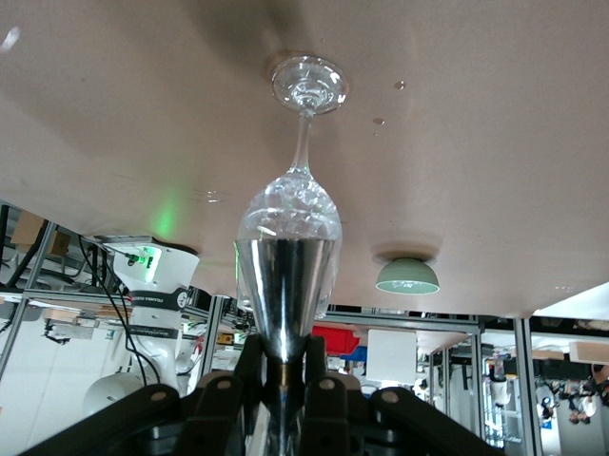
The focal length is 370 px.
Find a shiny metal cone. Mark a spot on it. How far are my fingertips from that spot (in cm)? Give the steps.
Where the fingertips would meet: pixel (284, 371), depth ≈ 16.4 cm
Shiny metal cone: pixel (282, 270), depth ≈ 13.4 cm
Ahead = object depth - fingertip depth = 13.4 - 16.4 = -3.0 cm
Right of the fingertips ≈ 0.1 cm
Down from the fingertips ≈ -4.8 cm
Straight-line distance = √(ahead² + right² + down²) = √((-3.0)² + 0.1² + (-4.8)²) = 5.7 cm
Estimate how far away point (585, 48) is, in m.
0.26
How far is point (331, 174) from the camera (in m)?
0.47
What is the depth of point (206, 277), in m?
1.22
